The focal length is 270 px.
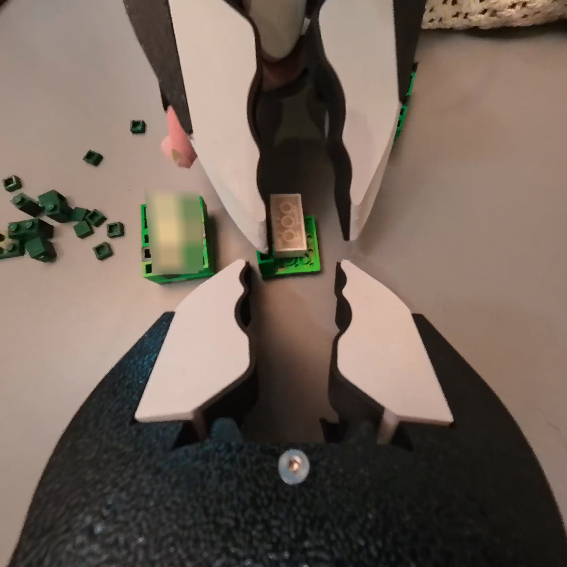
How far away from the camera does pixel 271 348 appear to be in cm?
13.7

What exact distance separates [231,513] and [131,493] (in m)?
0.018

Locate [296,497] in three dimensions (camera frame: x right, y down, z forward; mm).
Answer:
(2, 37, 46)

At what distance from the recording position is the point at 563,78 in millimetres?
171

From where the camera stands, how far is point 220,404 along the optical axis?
2.61 inches

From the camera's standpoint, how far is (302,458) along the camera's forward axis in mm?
51

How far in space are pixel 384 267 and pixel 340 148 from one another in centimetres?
6.9

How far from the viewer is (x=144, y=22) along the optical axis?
86 mm

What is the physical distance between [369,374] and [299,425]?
0.241 ft

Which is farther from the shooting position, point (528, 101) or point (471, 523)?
point (528, 101)

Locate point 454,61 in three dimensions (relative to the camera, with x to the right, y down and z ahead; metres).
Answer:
(0.118, -0.152, 0.178)

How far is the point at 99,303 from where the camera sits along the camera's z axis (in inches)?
5.77

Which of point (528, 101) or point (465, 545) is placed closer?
point (465, 545)

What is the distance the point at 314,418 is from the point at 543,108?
0.238 m

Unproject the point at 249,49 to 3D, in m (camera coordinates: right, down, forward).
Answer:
(-0.011, -0.079, 0.090)

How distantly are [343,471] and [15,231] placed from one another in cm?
19.5

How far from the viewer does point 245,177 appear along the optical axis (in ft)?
0.342

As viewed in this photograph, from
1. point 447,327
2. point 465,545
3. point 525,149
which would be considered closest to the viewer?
point 465,545

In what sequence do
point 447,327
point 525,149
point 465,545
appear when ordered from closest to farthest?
point 465,545 < point 447,327 < point 525,149

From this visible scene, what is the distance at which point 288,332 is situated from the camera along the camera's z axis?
5.47 inches

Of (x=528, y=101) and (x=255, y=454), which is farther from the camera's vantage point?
(x=528, y=101)

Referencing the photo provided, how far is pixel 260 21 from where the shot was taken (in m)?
0.103

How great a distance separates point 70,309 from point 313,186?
15.2 centimetres
